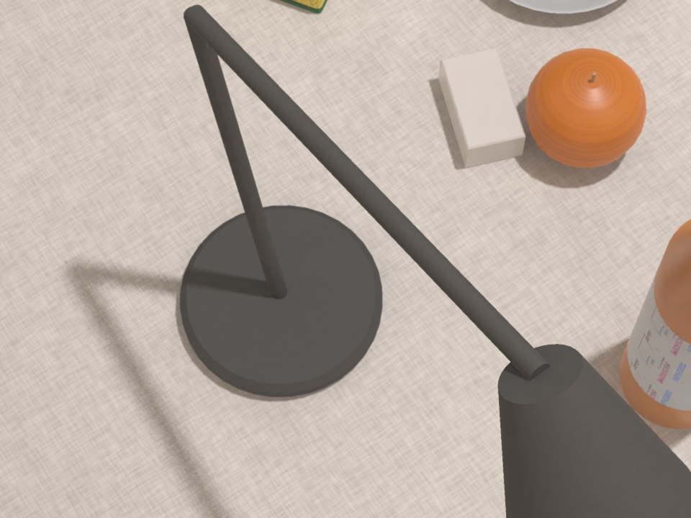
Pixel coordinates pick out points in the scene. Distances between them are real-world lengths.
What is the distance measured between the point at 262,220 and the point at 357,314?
11.4 cm

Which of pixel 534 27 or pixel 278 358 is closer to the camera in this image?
pixel 278 358

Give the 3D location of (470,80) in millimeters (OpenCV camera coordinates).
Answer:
(89, -128, 1215)

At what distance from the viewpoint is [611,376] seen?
3.800 ft

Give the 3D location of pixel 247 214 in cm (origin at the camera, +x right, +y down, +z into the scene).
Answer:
(-6.2, -2.9, 107.7)

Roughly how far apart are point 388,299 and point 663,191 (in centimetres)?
21.4

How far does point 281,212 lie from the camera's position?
1190 mm

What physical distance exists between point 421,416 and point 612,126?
0.779 feet

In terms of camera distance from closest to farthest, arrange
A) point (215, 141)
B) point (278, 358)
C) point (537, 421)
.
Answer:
point (537, 421) < point (278, 358) < point (215, 141)

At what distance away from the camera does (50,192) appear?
121.7cm

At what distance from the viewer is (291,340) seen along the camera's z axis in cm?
115.2

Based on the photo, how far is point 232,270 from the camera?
3.847 feet

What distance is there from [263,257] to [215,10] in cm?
24.7

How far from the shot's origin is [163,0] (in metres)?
1.280

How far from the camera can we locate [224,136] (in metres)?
1.007

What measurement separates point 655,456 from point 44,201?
58.4 centimetres

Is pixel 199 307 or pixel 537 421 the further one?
pixel 199 307

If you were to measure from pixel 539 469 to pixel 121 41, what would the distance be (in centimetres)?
62.5

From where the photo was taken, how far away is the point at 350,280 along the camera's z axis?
116.9 cm

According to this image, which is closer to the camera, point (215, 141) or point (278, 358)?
point (278, 358)

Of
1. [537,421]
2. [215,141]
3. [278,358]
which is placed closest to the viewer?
[537,421]

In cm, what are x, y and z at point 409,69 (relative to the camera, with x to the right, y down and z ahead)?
(4.8, -14.0, 125.4)

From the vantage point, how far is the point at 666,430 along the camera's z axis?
3.750 feet
